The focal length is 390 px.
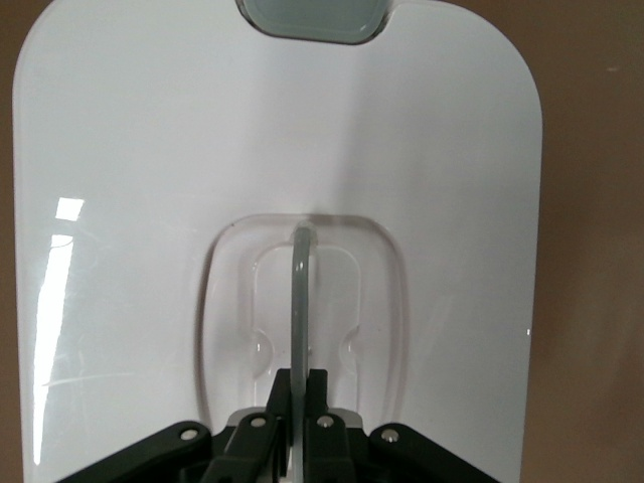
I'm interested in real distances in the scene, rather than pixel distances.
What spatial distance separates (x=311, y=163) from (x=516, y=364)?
0.526ft

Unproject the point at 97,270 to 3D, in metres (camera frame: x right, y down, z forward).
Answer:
(-0.110, 0.012, 0.187)

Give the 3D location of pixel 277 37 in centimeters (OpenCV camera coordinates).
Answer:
(-2.3, -10.0, 18.7)

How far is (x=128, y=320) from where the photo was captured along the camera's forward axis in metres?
0.193

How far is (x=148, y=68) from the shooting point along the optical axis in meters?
0.179

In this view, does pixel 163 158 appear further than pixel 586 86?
No

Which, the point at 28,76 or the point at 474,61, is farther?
the point at 474,61

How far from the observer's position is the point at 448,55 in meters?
0.199

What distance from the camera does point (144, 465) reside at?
3.79 inches

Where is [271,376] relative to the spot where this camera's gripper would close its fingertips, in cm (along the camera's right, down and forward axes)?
(-1.8, 0.6, 3.8)

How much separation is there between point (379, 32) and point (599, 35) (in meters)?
0.325

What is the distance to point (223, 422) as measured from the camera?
8.06 inches

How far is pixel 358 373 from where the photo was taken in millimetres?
213

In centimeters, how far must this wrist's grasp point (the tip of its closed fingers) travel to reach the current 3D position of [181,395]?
7.4

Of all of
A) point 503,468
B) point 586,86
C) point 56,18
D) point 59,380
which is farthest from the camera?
point 586,86

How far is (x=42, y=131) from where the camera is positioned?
175 mm

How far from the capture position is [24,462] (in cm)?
18.5

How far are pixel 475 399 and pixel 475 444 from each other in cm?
2.6

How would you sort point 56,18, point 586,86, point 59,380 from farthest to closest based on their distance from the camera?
1. point 586,86
2. point 59,380
3. point 56,18

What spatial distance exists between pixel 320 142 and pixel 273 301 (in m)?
0.085

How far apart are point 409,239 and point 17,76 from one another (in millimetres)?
196

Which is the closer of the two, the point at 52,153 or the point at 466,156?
the point at 52,153

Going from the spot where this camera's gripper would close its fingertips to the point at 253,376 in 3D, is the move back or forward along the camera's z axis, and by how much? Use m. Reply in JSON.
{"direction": "forward", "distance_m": 0.039}

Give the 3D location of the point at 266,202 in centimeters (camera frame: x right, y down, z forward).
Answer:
(-3.0, -2.2, 19.7)

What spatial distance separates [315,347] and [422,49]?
16.4 centimetres

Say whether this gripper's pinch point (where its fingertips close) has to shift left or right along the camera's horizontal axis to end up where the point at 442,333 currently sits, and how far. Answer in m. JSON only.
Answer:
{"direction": "right", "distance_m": 0.075}

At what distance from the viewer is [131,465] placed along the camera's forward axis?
96 millimetres
